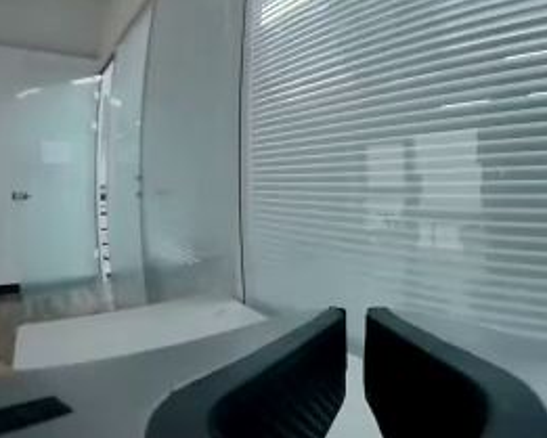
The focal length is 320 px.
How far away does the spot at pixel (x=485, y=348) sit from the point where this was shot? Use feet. approx. 1.5 feet
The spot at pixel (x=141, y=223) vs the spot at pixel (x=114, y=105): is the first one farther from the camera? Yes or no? no
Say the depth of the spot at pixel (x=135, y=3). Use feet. approx. 5.7 feet
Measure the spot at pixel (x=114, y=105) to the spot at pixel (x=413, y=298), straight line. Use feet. approx. 7.4 feet
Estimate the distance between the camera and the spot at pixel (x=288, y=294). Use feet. approx. 2.7 feet
